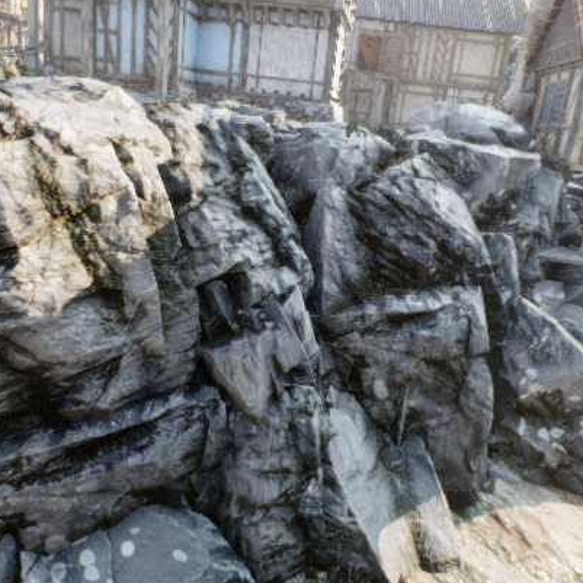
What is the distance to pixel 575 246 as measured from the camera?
1593cm

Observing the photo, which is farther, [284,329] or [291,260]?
[291,260]

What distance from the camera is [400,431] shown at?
33.4ft

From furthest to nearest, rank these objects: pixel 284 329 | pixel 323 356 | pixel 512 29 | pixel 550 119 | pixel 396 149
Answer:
pixel 512 29 > pixel 550 119 > pixel 396 149 > pixel 323 356 > pixel 284 329

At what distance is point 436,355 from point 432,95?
61.7ft

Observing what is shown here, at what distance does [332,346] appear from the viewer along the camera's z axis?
9.65 m

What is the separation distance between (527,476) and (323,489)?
690cm

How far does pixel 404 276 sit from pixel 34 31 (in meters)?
17.1

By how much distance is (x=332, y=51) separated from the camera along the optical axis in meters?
14.9

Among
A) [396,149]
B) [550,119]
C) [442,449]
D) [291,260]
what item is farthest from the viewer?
[550,119]

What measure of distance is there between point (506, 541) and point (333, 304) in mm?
6175

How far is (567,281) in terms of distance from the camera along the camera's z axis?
15.2 metres

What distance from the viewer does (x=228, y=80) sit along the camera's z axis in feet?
52.1

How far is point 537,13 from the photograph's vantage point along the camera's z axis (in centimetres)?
1547

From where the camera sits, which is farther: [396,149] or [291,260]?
[396,149]

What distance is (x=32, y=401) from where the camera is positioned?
6980mm

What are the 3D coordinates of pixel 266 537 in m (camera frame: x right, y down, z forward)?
(-0.36, 3.86, 8.17)

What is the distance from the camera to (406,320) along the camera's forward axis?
32.8 feet

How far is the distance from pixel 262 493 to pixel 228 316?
2.87m

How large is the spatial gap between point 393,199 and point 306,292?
3171 mm

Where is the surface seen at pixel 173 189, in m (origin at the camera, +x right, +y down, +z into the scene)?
(-1.88, -1.66, 7.42)

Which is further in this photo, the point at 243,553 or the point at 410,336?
the point at 410,336

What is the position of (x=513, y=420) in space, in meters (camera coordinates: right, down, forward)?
(5.87, 3.32, 12.53)
